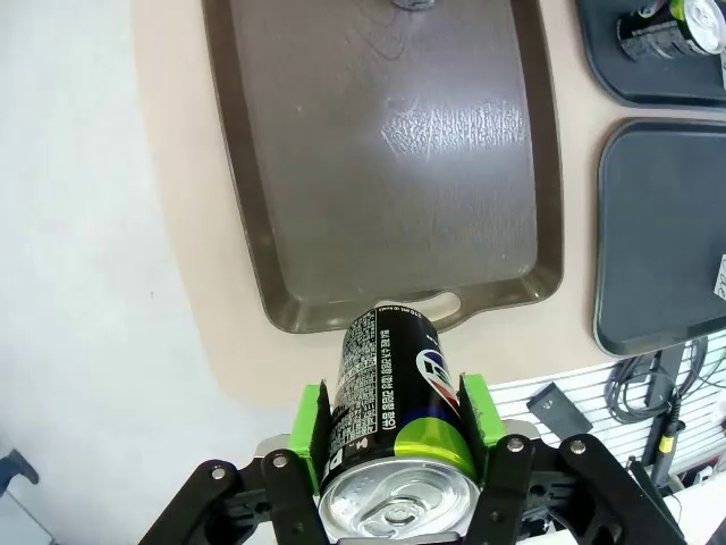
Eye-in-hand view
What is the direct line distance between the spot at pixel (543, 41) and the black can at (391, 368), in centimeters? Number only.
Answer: 31.9
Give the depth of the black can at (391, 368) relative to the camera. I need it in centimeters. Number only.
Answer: 13.2
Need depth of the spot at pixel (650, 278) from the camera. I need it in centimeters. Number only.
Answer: 39.0
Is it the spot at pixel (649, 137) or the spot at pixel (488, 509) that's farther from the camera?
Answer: spot at pixel (649, 137)
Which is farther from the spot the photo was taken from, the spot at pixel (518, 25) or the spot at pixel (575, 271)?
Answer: spot at pixel (575, 271)
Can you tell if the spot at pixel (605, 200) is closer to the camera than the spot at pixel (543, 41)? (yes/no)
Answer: No.
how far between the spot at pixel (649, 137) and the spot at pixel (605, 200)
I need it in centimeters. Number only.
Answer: 8.6
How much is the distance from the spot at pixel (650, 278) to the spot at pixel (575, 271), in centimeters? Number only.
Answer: 10.4
